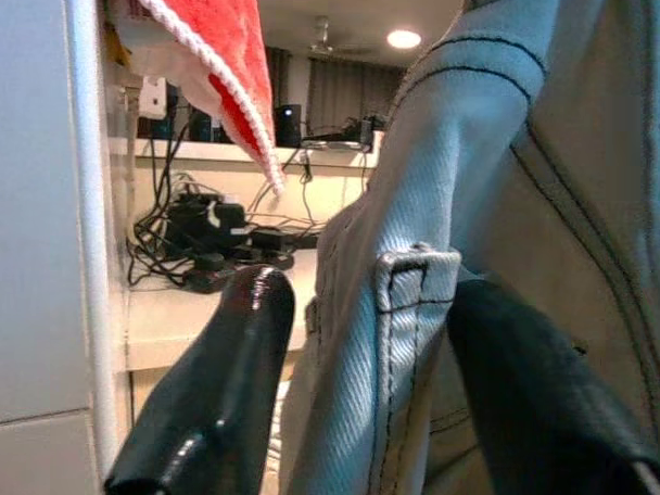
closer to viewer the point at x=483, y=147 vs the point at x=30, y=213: the point at x=483, y=147
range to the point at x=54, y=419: 24.0 centimeters
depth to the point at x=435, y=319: 8.0 centimeters
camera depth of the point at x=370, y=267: 7.9 centimeters
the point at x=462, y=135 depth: 9.0 centimeters
